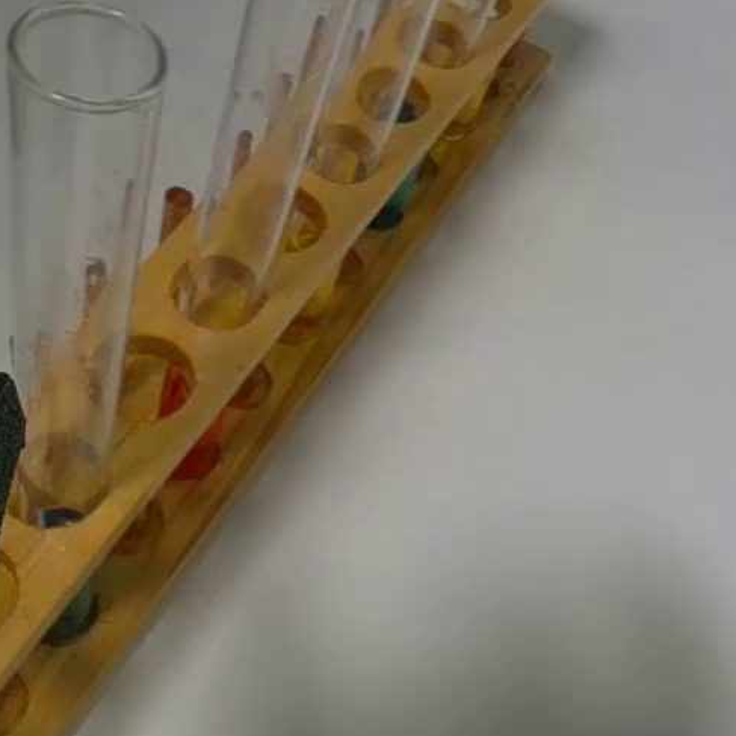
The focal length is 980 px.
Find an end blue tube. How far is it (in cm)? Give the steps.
Position in the image: (82, 247)
Opposite edges: (12, 264), (139, 264)
Apparent size = 139 - 12 = 127 px
Real size ≈ 1.8 cm
Depth = focal length · real size / apparent size = 980 · 1.8 / 127 = 13.9 cm
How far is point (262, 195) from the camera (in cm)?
20.9
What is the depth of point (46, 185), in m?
0.124
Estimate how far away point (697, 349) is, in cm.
35.9
